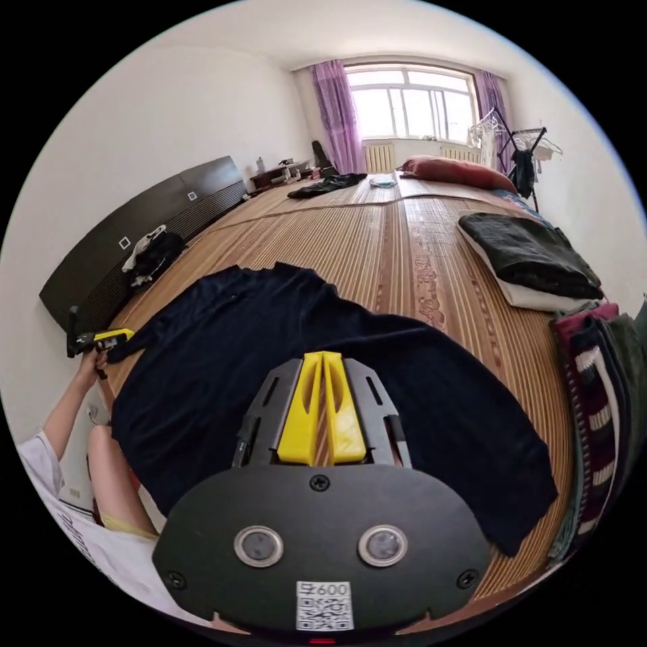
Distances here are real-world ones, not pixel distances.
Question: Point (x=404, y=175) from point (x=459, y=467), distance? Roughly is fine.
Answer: That's roughly 146 cm.

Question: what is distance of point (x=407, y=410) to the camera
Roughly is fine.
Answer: About 21 cm from the camera.

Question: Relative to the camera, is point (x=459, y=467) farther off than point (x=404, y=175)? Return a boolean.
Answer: false

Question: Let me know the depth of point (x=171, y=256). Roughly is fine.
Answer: It's 94 cm away.

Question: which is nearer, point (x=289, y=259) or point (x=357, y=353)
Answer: Point (x=357, y=353), I think.

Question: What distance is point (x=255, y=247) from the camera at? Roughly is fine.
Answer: The camera is 70 cm from point (x=255, y=247).

